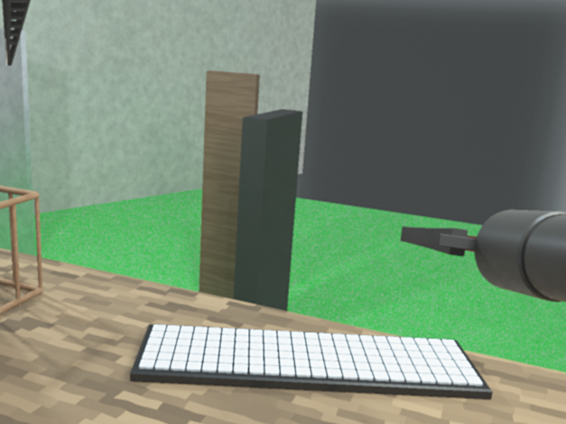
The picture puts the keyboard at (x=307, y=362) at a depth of 74.9 centimetres.
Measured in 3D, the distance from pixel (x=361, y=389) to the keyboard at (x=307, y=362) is 7.4 centimetres.
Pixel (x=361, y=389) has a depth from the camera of 71.8 centimetres.
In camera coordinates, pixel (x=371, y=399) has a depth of 71.1 centimetres.
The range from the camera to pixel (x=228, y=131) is 256.3 centimetres.
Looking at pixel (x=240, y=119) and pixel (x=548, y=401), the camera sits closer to pixel (x=548, y=401).
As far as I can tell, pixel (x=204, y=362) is 73.1 centimetres from the camera.
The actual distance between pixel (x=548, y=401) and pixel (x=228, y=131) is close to 199.4 centimetres.
